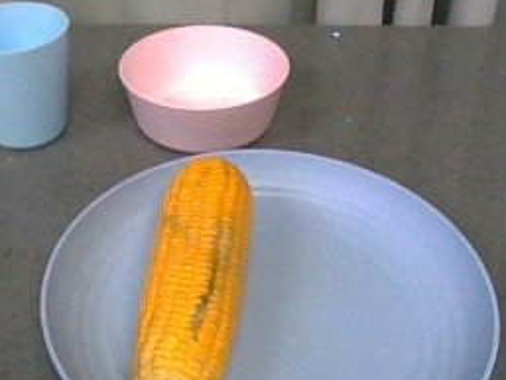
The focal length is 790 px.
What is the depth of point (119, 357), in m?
0.385
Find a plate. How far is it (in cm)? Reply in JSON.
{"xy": [367, 345], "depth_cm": 39.2}
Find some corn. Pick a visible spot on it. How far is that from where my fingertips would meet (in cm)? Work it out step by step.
Where the fingertips would meet: pixel (247, 323), depth: about 10.0 cm
Corn: pixel (195, 280), depth: about 36.9 cm
Forward = object depth - fingertip depth = 36.9 - 10.0 = 26.9 cm
Right of the fingertips: about -0.3 cm
Down from the fingertips: about 4.0 cm
Total distance = sqrt(forward^2 + right^2 + down^2) = sqrt(26.9^2 + (-0.3)^2 + 4.0^2) = 27.2 cm
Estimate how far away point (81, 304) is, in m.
0.405
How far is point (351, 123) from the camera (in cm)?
58.0
